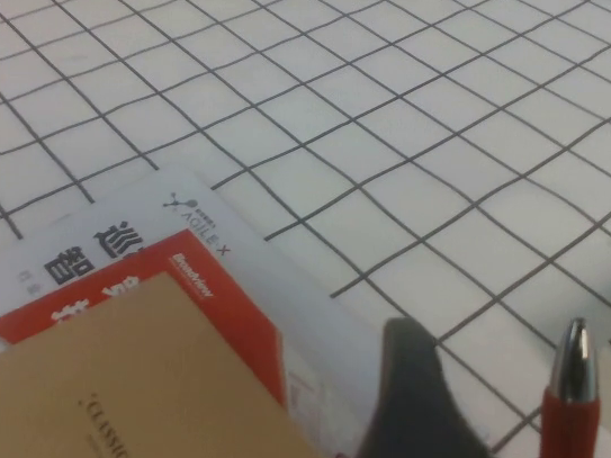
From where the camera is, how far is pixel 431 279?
329 mm

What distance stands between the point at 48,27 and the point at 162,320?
0.295 meters

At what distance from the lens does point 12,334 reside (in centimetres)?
27.9

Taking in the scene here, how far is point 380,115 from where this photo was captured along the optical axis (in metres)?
0.419

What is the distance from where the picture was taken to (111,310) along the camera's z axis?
0.280m

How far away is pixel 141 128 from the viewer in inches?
15.75

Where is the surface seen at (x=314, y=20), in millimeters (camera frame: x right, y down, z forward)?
(6, -151, 497)

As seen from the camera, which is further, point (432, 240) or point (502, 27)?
point (502, 27)

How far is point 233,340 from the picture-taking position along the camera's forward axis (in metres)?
0.280

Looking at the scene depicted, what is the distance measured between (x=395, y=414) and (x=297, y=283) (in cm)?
24.4

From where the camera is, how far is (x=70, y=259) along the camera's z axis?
1.051 ft

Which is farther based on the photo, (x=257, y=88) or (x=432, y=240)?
(x=257, y=88)

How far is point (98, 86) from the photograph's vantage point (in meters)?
0.428

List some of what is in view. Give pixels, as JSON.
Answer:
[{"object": "red pen", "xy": [568, 423]}]

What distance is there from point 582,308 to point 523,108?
15.9 cm

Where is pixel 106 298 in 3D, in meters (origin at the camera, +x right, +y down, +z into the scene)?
(-0.086, 0.030, 0.291)

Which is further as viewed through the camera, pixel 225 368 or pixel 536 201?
pixel 536 201

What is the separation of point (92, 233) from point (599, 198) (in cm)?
26.6
